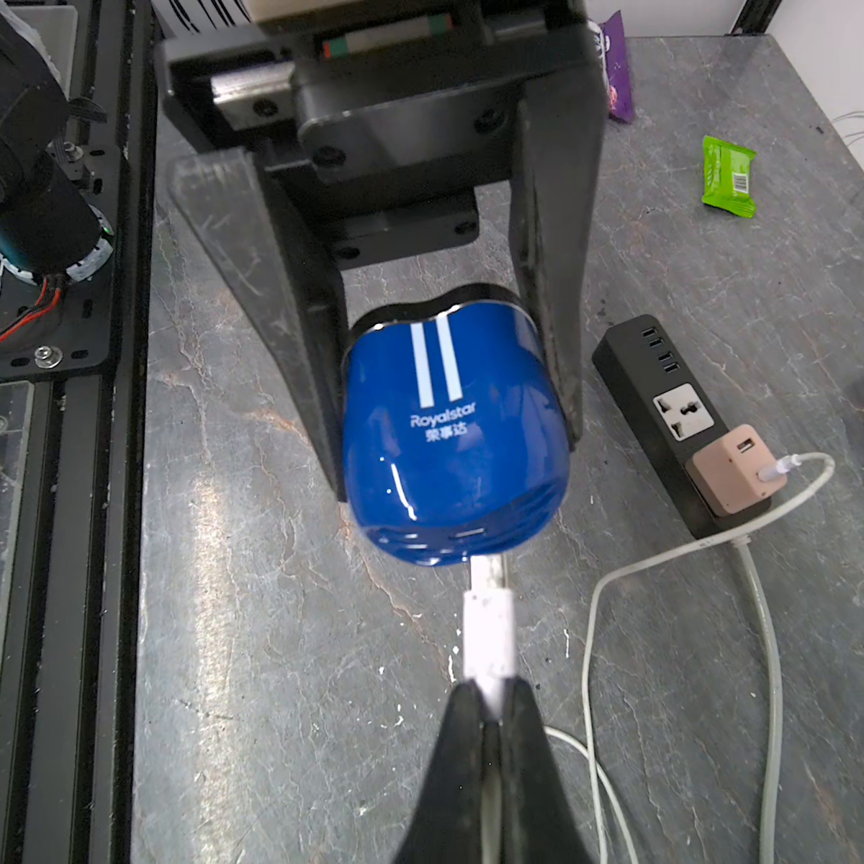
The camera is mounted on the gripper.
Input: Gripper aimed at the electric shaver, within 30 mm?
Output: No.
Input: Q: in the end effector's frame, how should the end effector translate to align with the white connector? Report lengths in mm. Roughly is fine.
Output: left 1, up 15
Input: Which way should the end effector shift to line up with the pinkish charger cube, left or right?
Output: right
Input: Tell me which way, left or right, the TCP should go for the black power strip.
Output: right
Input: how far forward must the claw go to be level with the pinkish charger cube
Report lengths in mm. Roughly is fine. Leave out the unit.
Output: 182
